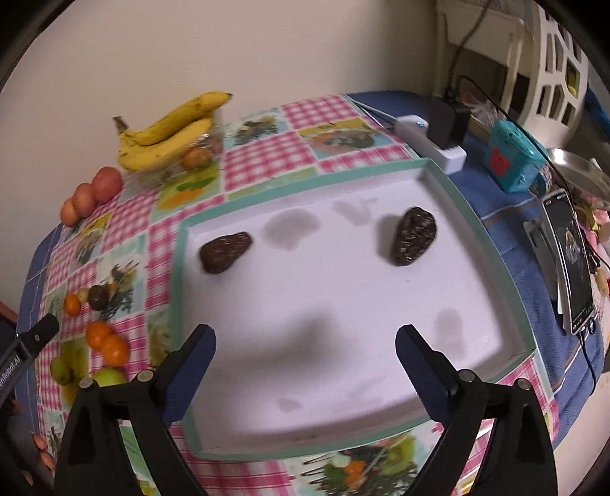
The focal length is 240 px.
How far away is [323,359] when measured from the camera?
0.172m

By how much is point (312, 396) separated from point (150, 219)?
30.7cm

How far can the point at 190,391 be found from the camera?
7.6 centimetres

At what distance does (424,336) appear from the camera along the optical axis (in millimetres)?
167

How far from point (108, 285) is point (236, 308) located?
0.222 m

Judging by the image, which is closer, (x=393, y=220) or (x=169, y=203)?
(x=393, y=220)

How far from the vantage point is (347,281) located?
201mm

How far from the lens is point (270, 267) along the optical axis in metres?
0.218

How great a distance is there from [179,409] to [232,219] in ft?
0.694

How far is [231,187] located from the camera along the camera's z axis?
28.2cm

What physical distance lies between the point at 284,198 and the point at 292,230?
0.120ft

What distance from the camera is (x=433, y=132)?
242 mm

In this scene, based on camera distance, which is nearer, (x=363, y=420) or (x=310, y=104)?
(x=363, y=420)

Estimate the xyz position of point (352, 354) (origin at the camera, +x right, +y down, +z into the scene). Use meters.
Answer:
(0.038, 0.072, 0.171)

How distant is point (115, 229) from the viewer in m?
0.298

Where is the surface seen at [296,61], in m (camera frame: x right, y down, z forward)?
(-0.014, -0.399, 0.339)

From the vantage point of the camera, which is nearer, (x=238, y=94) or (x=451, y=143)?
(x=451, y=143)
